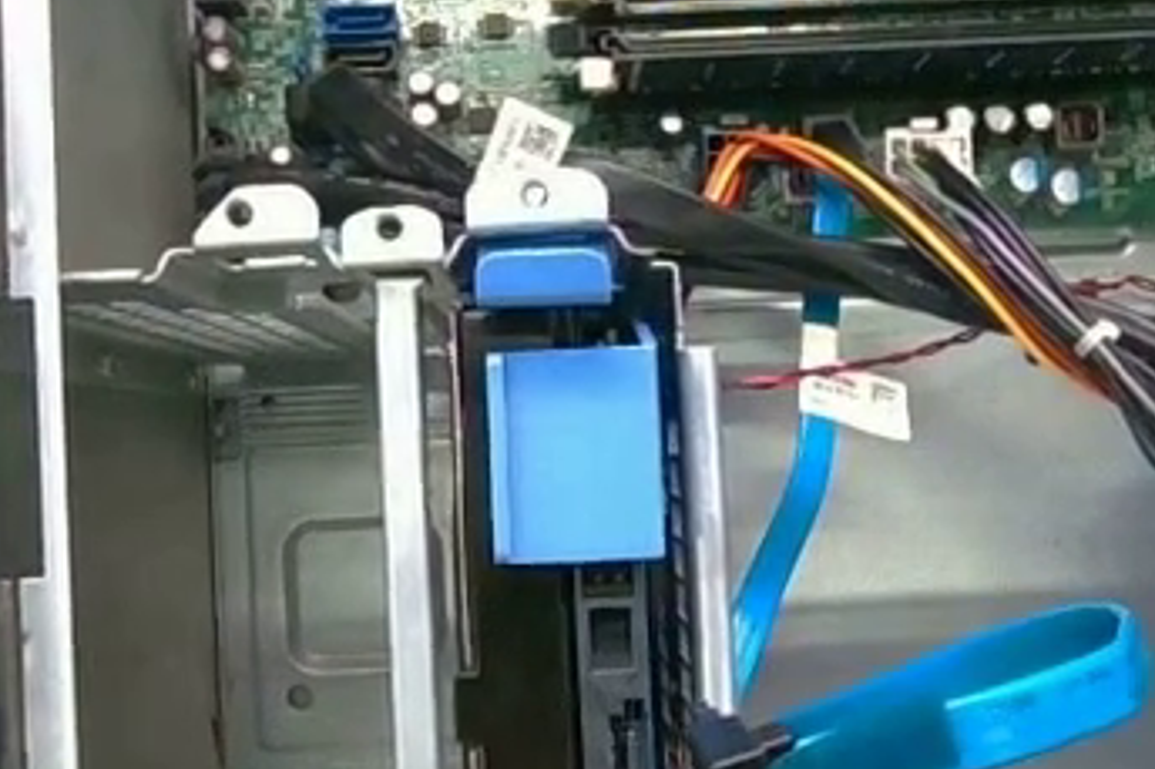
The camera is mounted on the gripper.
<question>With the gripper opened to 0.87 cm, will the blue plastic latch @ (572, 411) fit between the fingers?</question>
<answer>No.</answer>
